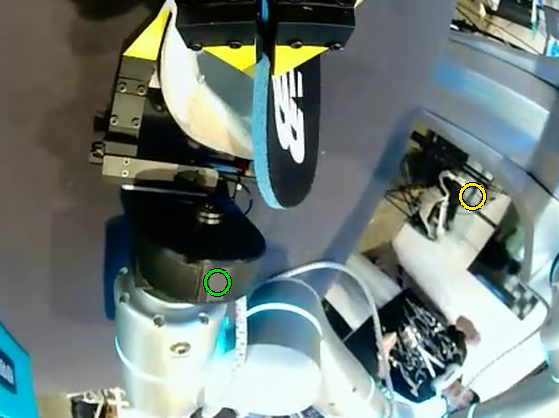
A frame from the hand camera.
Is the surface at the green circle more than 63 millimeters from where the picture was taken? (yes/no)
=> yes
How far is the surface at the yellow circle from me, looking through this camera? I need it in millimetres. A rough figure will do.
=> 2068 millimeters
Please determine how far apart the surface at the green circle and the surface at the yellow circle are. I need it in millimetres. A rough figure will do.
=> 2644 millimeters
